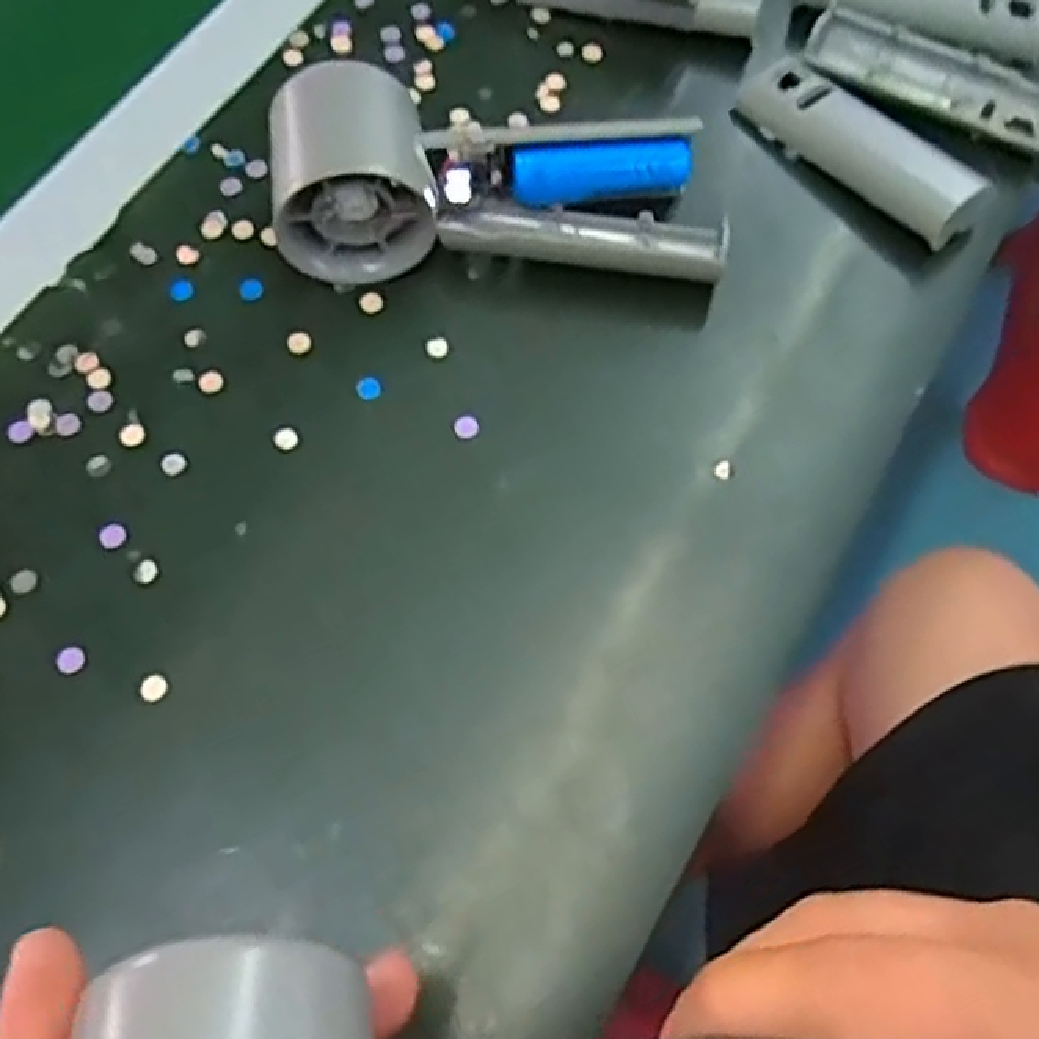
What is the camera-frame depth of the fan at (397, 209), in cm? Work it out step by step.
Edge pixels: (273, 230), (726, 224)
Physical size parallel to the image plane ≈ 16.7 cm
Apparent size = √((726 − 273)² + (230 − 224)²) = 453 px
Focal length ≈ 1030 px
Distance from the camera = focal length × physical size / apparent size = 1030 × 16.7 / 453 = 38.0 cm
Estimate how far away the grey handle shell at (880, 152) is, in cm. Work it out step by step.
Edge pixels: (750, 78), (972, 225)
Physical size parallel to the image plane ≈ 10.4 cm
Apparent size = √((972 − 750)² + (225 − 78)²) = 266 px
Distance from the camera = focal length × physical size / apparent size = 1030 × 10.4 / 266 = 40.3 cm
